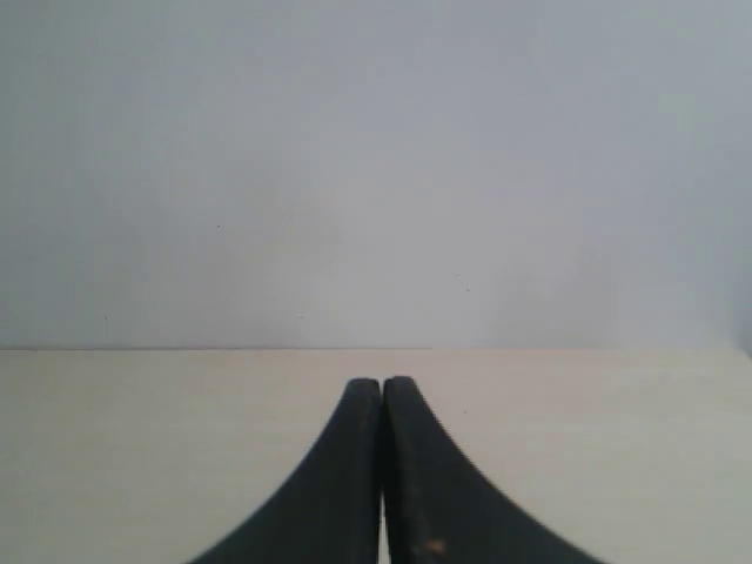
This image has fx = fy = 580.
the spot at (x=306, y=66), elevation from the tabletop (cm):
34.4
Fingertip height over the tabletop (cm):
27.5
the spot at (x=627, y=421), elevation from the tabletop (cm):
0.0
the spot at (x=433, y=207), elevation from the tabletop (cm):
18.6
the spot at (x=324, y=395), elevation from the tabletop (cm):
0.0
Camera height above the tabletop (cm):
34.5
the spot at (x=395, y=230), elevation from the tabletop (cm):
15.7
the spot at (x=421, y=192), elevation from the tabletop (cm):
20.3
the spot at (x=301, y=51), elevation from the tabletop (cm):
35.9
